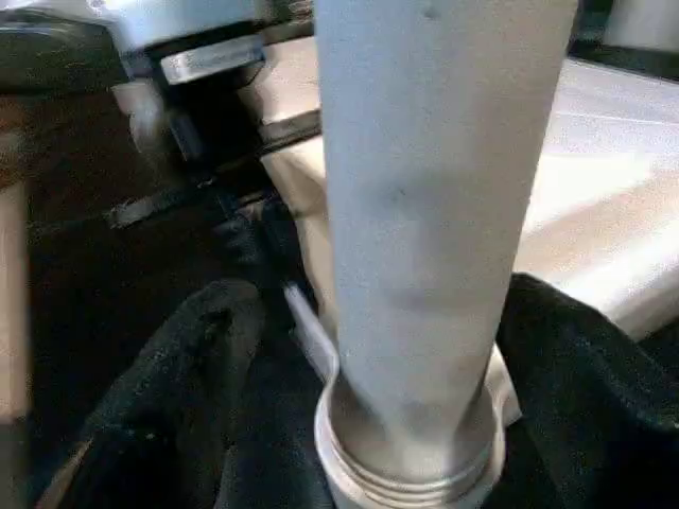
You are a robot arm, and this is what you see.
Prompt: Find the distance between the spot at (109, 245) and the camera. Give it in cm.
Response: Looks like 31.4 centimetres.

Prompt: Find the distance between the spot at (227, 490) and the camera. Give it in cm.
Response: Looks like 16.9 centimetres.

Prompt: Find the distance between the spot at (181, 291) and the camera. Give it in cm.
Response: Looks like 27.0 centimetres.

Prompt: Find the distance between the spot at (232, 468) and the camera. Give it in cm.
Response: Looks like 17.6 centimetres.

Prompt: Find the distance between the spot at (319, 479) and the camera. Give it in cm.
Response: Looks like 17.1 centimetres.

